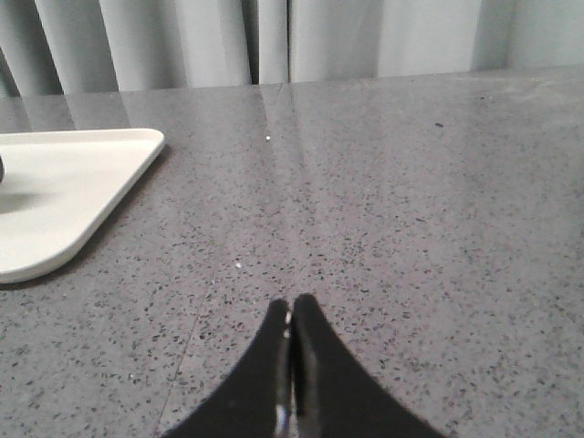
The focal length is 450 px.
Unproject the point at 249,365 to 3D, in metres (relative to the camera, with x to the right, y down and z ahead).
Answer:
(-0.007, 0.028, 0.081)

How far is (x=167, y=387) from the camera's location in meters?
0.187

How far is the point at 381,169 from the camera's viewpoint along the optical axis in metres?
0.353

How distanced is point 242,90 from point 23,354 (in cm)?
44.0

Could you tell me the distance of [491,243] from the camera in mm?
257

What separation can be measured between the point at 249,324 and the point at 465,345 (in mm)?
97

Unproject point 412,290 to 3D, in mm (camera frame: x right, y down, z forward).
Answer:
(62, 41, 227)

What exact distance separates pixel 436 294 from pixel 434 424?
0.072 metres

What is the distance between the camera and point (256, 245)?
27.3cm

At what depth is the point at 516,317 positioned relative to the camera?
206 millimetres

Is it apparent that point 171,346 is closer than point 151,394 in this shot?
No

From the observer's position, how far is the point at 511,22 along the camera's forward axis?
0.594 meters

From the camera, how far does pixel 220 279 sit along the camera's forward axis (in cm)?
24.6

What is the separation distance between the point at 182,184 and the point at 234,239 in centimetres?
9.7

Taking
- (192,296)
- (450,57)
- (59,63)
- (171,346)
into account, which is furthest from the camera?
(59,63)

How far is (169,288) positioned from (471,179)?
0.223m

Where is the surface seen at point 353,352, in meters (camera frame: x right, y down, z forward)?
(0.028, 0.062, 0.195)

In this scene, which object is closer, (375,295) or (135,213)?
(375,295)

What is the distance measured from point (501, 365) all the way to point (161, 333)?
15.0cm

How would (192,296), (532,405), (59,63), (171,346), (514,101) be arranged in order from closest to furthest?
(532,405) < (171,346) < (192,296) < (514,101) < (59,63)

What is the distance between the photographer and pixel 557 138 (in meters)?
0.379

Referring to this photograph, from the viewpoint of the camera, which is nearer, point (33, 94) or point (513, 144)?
point (513, 144)

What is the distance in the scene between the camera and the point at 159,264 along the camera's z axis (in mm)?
263
